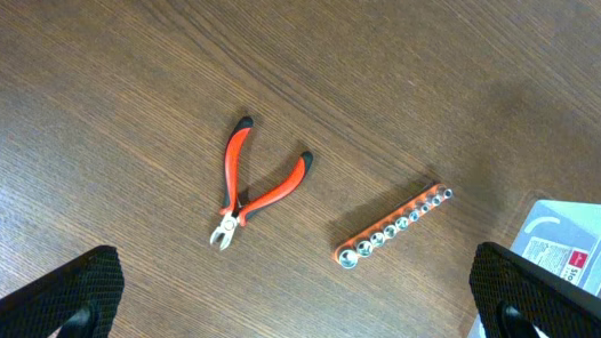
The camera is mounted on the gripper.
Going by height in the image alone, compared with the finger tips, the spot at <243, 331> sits lower.
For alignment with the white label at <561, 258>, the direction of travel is right.
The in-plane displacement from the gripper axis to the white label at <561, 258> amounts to 214 millimetres right and 151 millimetres down.
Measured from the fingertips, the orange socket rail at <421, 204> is 268 millimetres away.
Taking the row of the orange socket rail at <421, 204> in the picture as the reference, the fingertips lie below it.
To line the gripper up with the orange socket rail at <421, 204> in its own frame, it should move 110 millimetres right and 134 millimetres down.
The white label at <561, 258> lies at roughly 299 millimetres from the camera.
